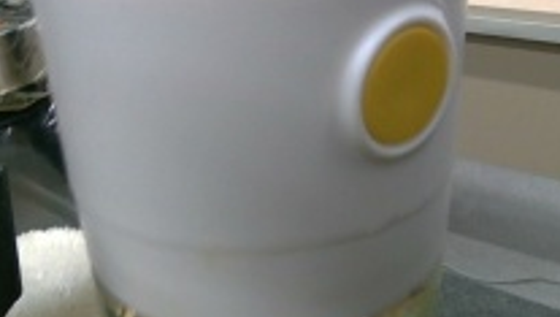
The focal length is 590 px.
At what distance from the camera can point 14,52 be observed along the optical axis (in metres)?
0.143

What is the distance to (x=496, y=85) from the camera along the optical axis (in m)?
1.479

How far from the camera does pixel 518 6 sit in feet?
4.667

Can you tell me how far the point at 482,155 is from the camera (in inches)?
62.02

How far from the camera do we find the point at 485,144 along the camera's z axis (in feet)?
5.109

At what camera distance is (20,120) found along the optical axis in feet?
0.484

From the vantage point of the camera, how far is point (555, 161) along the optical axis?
148.7 centimetres

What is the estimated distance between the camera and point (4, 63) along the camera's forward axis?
0.464 ft

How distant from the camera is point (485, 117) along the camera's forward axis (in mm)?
1526
